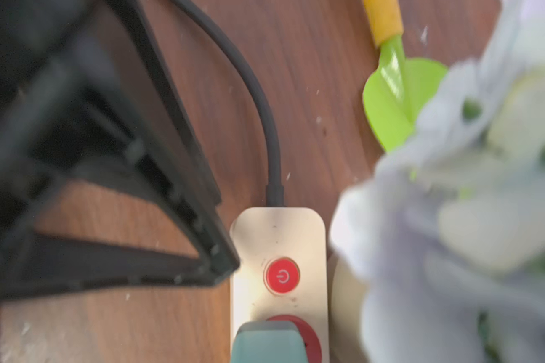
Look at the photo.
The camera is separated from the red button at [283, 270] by 12.8 centimetres.
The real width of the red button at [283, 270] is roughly 1.6 centimetres.
